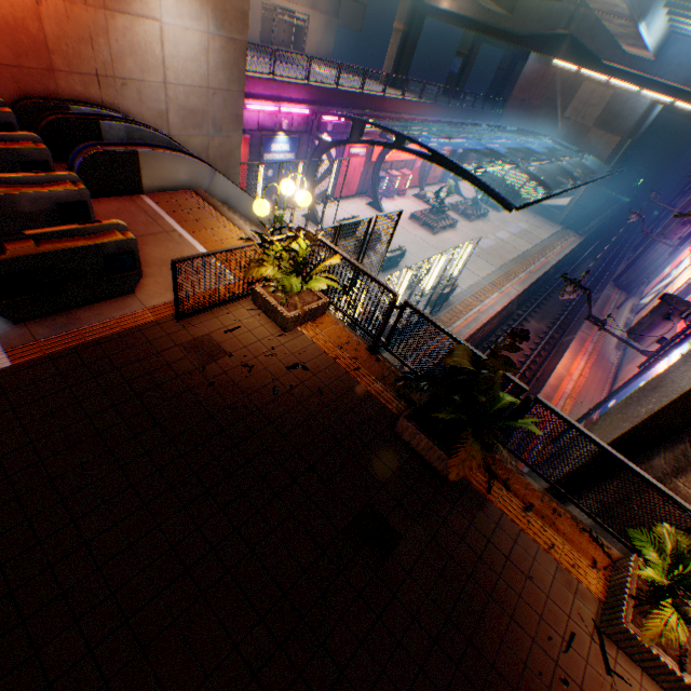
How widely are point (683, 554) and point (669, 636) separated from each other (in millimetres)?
988

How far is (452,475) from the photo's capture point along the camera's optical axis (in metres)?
4.44

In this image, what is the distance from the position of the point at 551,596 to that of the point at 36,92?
1545cm

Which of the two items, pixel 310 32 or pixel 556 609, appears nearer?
pixel 556 609

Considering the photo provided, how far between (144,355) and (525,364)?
793 inches

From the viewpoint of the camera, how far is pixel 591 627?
4199 mm

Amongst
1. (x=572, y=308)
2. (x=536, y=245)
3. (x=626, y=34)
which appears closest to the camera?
(x=626, y=34)

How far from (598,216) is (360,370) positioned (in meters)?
58.2

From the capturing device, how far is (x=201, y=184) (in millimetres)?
9406

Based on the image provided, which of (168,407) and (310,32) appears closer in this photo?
(168,407)

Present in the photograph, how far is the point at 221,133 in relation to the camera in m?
13.4

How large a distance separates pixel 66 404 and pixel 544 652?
6.44 meters

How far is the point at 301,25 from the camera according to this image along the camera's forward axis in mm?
37906

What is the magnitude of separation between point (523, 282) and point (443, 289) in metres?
12.1

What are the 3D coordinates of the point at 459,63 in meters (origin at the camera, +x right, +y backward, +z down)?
(14.42, -43.75, -35.75)

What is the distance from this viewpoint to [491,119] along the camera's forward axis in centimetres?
3800

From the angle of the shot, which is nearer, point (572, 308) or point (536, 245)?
point (572, 308)

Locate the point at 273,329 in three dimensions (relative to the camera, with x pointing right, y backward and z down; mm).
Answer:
(-1327, -6387, -289)

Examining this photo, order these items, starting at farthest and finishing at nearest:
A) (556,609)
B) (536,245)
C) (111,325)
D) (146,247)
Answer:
1. (536,245)
2. (146,247)
3. (111,325)
4. (556,609)

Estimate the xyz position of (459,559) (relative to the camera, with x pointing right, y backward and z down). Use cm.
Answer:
(144, -436, 270)

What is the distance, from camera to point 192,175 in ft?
29.8

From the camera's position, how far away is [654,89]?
25.2m

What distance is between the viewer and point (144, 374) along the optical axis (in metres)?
5.03
